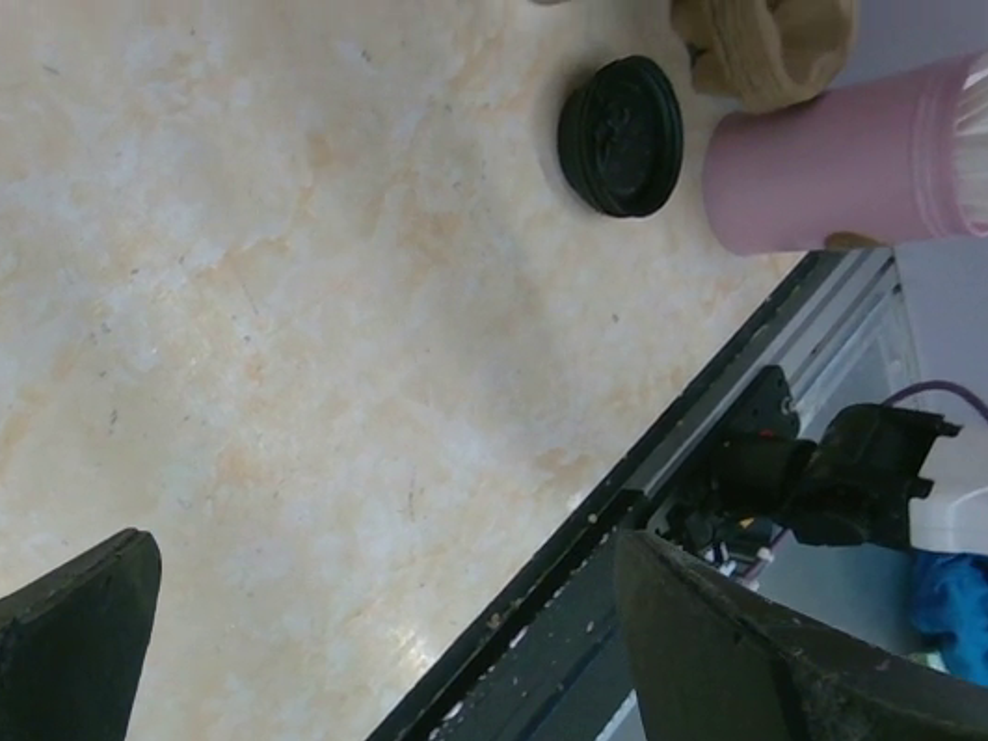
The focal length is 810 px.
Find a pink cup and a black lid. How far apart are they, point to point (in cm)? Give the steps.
Pink cup: pixel (832, 168), depth: about 50.2 cm
Black lid: pixel (618, 129), depth: about 48.7 cm
Difference in the image plane: about 14.1 cm
Depth difference = 50.2 - 48.7 = 1.5 cm
Straight-line distance = sqrt(difference in the image plane^2 + depth difference^2) = sqrt(14.1^2 + 1.5^2) = 14.2 cm
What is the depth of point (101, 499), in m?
0.35
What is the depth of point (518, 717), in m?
0.52
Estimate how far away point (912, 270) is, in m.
0.74
